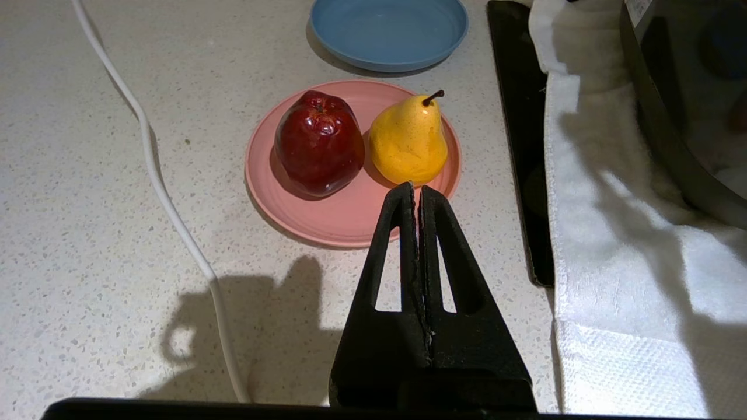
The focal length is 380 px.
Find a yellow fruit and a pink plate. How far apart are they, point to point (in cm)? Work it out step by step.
Yellow fruit: at (408, 150), depth ≈ 31.3 cm
Pink plate: at (333, 220), depth ≈ 33.5 cm
Offset across the image ≈ 8.6 cm
Depth offset = 33.5 − 31.3 = 2.2 cm
Total distance = √(offset across the image² + depth offset²) = √(8.6² + 2.2²) = 8.9 cm
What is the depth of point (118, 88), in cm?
42.2
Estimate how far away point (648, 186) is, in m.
0.36
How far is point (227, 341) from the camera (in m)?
0.28
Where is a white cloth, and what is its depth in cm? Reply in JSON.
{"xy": [652, 260], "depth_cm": 32.0}
